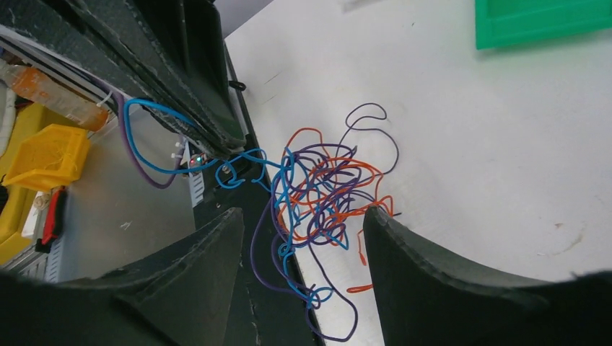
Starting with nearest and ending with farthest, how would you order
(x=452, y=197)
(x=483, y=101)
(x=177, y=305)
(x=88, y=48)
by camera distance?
1. (x=177, y=305)
2. (x=88, y=48)
3. (x=452, y=197)
4. (x=483, y=101)

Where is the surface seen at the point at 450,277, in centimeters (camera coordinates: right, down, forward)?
(3.1, 2.2, 6.7)

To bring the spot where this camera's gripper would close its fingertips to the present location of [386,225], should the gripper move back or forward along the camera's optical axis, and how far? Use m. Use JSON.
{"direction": "back", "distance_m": 0.035}

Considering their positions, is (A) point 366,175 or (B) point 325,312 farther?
(A) point 366,175

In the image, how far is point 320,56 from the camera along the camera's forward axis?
0.48 meters

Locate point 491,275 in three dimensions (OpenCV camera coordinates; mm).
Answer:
(41, 22, 69)

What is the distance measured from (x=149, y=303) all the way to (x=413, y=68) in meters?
0.40

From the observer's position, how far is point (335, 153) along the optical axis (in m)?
0.39

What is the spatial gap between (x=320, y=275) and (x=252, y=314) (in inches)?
3.69

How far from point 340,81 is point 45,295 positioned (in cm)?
43.8

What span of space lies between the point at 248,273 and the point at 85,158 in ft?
1.94

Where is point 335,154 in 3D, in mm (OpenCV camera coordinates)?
(36, -27, 395)

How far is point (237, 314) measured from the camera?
36.4cm

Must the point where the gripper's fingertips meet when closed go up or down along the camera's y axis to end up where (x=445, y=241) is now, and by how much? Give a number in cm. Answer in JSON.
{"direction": "down", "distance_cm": 4.4}

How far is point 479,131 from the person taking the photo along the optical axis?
1.048ft

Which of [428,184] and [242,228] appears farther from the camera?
[428,184]

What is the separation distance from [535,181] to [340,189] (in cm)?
18.9

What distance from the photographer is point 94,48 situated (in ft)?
0.39

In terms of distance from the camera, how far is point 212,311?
0.10m

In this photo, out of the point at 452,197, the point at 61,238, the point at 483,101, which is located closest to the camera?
the point at 452,197

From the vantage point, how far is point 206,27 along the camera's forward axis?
15.7cm

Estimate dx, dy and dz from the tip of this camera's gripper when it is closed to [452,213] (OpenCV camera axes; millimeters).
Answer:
(142, 19, 150)

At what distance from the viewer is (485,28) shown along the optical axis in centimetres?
31.6

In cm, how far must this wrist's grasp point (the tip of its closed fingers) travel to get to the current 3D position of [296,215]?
23.2

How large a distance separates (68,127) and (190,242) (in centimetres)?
80.0

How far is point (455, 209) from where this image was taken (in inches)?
11.79
